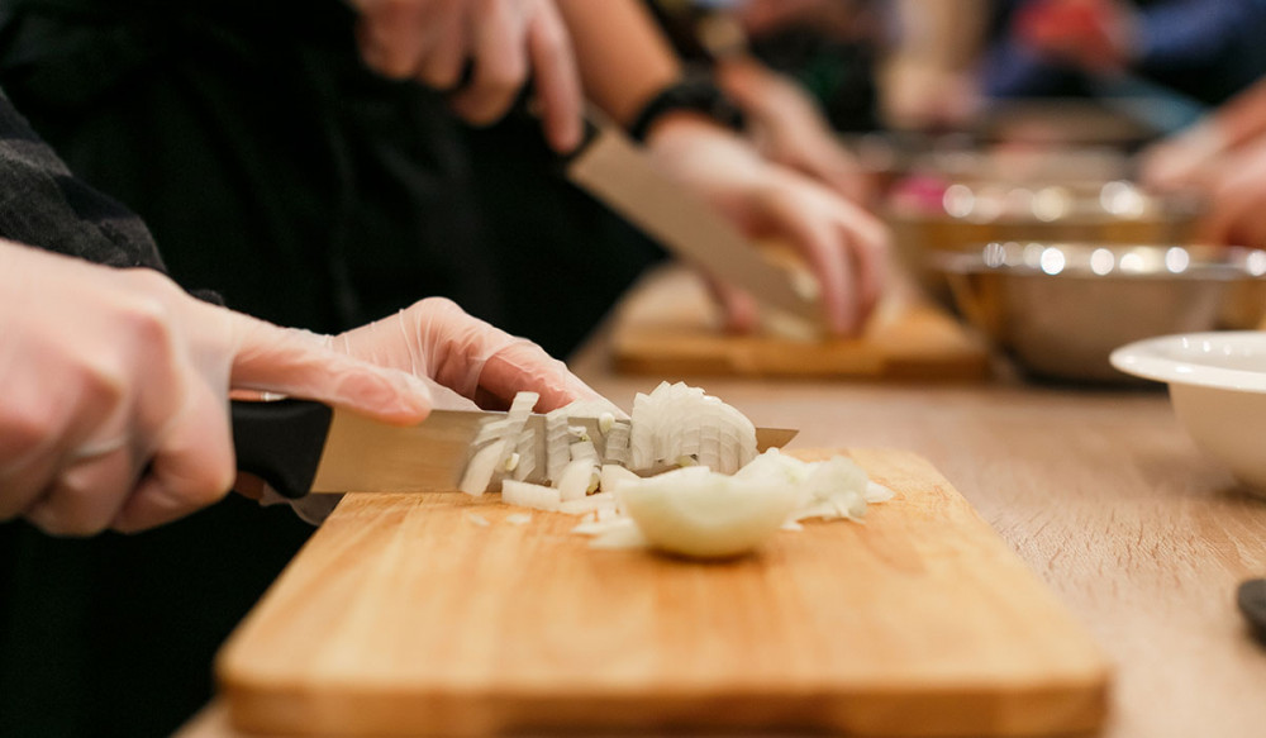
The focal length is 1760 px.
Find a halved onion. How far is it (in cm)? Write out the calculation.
Pixel: (707, 510)
Edge pixels: (624, 508), (790, 512)
Span in the image = √((790 - 624)² + (512 - 508)²) = 166 px
Physical span ≈ 6.8 cm
Distance = focal length × physical span / span in the image = 1760 × 6.8 / 166 = 72.1 cm
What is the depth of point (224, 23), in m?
1.059
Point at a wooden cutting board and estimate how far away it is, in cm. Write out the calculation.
Pixel: (705, 350)
Edge pixels: (614, 329), (986, 352)
Span in the image = √((986 - 614)² + (352 - 329)²) = 373 px
Physical span ≈ 25.3 cm
Distance = focal length × physical span / span in the image = 1760 × 25.3 / 373 = 119.4 cm
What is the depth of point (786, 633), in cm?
66.5
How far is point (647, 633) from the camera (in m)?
0.664
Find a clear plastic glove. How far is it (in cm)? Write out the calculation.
Pixel: (450, 371)
Edge pixels: (247, 482), (538, 346)
Span in the image = √((538 - 247)² + (482 - 346)²) = 321 px
Physical span ≈ 14.8 cm
Distance = focal length × physical span / span in the image = 1760 × 14.8 / 321 = 81.1 cm
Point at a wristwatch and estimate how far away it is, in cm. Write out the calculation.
Pixel: (690, 100)
Edge pixels: (638, 112), (732, 100)
Span in the image = √((732 - 638)² + (112 - 100)²) = 95 px
Physical span ≈ 7.5 cm
Distance = focal length × physical span / span in the image = 1760 × 7.5 / 95 = 138.9 cm
